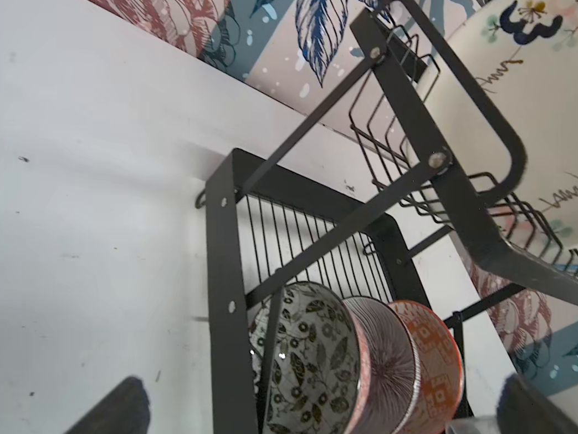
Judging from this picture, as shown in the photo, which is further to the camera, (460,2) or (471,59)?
(460,2)

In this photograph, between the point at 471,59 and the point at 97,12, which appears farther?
the point at 97,12

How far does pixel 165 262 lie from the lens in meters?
0.349

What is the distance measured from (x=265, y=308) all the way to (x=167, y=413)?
95 mm

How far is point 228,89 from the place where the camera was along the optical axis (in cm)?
56.6

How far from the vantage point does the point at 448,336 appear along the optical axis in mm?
351

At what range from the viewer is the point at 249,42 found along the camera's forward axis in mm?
594

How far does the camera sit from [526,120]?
0.255 m

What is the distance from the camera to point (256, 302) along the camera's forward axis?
28.0cm

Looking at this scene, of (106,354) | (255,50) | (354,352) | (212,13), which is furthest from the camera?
(255,50)

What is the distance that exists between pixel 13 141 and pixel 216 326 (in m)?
0.215

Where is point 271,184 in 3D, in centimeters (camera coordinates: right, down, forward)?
(-1.9, -3.6, 42.9)

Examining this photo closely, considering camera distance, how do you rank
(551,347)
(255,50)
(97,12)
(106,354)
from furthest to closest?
1. (551,347)
2. (255,50)
3. (97,12)
4. (106,354)

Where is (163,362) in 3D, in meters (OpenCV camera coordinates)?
(-0.093, 0.101, 0.305)

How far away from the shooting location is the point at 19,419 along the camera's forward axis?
0.240 meters

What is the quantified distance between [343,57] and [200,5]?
0.262 meters

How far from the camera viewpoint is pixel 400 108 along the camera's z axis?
0.221 m

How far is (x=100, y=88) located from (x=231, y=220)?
8.40 inches

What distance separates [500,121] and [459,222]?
0.050m

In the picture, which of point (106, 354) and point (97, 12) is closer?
point (106, 354)

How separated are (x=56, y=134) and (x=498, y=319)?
2.763 ft

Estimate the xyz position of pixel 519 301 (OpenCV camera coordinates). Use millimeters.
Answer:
(485, 164, 764)

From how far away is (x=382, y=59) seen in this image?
0.239 m
